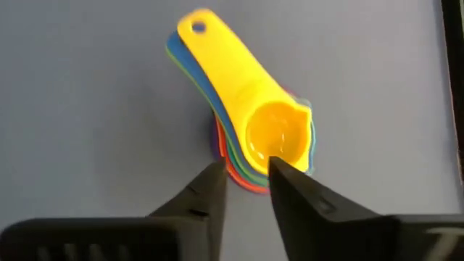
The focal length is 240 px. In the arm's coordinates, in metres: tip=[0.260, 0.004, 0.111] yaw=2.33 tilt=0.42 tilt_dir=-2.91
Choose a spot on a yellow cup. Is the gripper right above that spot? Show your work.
Yellow cup: at (272, 134)
Going straight down, the gripper lands at: (213, 149)
Offset right in the image ≈ 0.033 m
Offset up in the image ≈ 0.014 m
Image right, in the arm's axes = (cos(yaw), sin(yaw)) = (cos(2.33), sin(2.33)) = (-0.688, 0.725)
Image up, in the arm's axes = (-sin(yaw), cos(yaw)) = (-0.725, -0.688)
Move = offset right * image right + offset up * image up = 0.033 * (-0.688, 0.725) + 0.014 * (-0.725, -0.688) = (-0.033, 0.014) m
Goal = tip + move = (0.260, 0.004) + (-0.033, 0.014) = (0.227, 0.018) m
Length of the move = sqrt((-0.033)^2 + 0.014^2) = 0.036 m
Lined up (within 0.02 m)? 0.036 >= 0.02, so no
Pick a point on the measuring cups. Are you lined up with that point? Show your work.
Measuring cups: at (250, 123)
Going straight down, the gripper lands at: (213, 149)
Offset right in the image ≈ 0.015 m
Offset up in the image ≈ 0.023 m
Image right, in the arm's axes = (cos(yaw), sin(yaw)) = (cos(2.33), sin(2.33)) = (-0.688, 0.725)
Image up, in the arm's axes = (-sin(yaw), cos(yaw)) = (-0.725, -0.688)
Move = offset right * image right + offset up * image up = 0.015 * (-0.688, 0.725) + 0.023 * (-0.725, -0.688) = (-0.027, -0.005) m
Goal = tip + move = (0.260, 0.004) + (-0.027, -0.005) = (0.233, -0.001) m
Length of the move = sqrt((-0.027)^2 + (-0.005)^2) = 0.027 m
Lined up (within 0.02 m)? 0.027 >= 0.02, so no
